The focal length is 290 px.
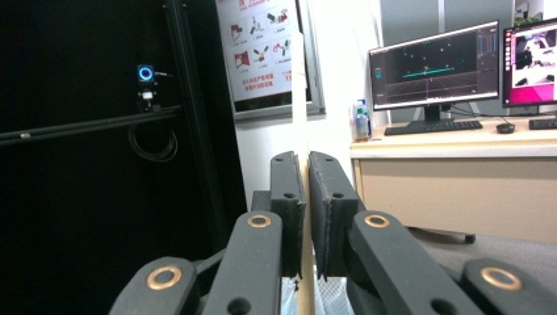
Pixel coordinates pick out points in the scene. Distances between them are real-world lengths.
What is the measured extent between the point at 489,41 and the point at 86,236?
6.658 feet

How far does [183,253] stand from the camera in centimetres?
163.8

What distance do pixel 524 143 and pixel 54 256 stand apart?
1868mm

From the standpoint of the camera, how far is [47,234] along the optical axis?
112.4cm

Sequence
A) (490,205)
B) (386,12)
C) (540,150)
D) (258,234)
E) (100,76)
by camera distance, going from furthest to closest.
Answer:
(386,12) → (100,76) → (490,205) → (540,150) → (258,234)

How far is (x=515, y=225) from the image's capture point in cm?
111.8

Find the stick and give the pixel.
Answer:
(298, 99)

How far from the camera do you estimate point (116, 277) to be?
4.427ft

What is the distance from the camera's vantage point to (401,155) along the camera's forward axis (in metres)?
1.28

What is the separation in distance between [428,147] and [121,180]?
1.40 metres

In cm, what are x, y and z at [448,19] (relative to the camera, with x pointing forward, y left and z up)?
(165.7, -100.5, 81.8)

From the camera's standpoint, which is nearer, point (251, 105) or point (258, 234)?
point (258, 234)

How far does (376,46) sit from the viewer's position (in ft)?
5.82

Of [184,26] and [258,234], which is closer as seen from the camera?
[258,234]

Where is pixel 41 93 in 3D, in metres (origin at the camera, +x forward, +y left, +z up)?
(1.081, 0.901, 0.247)

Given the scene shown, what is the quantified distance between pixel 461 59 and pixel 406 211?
0.80 meters

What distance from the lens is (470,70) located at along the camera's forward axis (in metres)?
1.39

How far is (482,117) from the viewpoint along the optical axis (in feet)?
5.05
